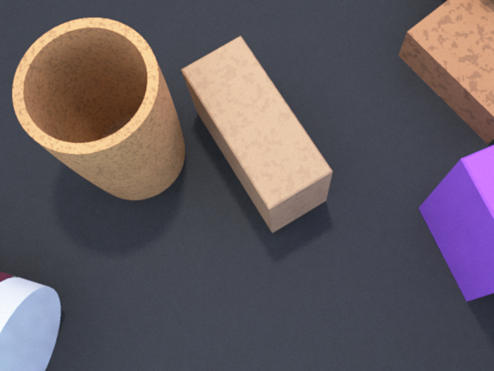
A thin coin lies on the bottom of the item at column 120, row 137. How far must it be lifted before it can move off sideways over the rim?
0.082 m
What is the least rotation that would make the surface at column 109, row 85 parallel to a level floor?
87 degrees
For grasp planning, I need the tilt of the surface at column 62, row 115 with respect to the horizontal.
88 degrees
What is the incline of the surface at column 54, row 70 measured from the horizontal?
89 degrees
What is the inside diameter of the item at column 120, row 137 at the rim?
0.050 m
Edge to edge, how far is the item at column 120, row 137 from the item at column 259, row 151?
0.010 m
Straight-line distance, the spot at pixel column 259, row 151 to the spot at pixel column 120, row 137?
0.062 m
